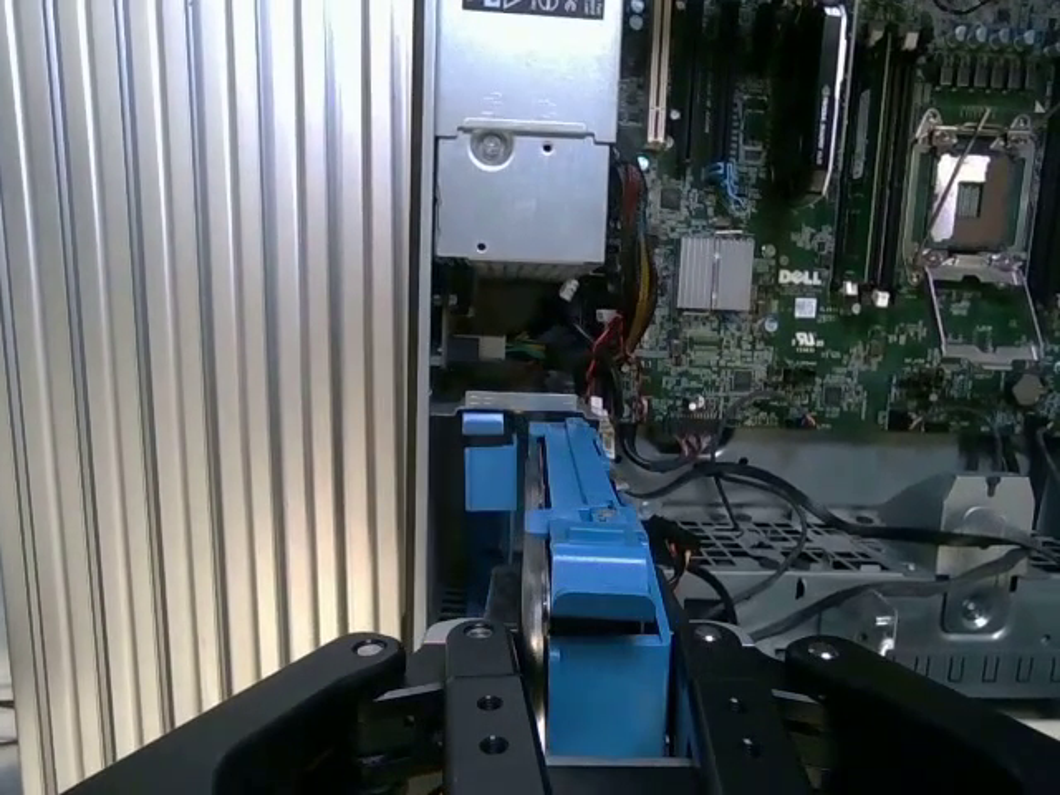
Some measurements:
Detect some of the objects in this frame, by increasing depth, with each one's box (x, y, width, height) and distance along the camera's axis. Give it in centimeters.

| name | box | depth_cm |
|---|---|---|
| black cable | [750, 550, 277, 91] | 30.9 |
| black cable | [687, 561, 52, 65] | 31.4 |
| black cable | [598, 351, 25, 66] | 34.5 |
| corrugated metal panel | [0, 0, 412, 793] | 39.9 |
| green motherboard | [619, 0, 441, 432] | 40.0 |
| black cable | [706, 389, 97, 71] | 40.5 |
| black cable | [618, 424, 74, 50] | 41.0 |

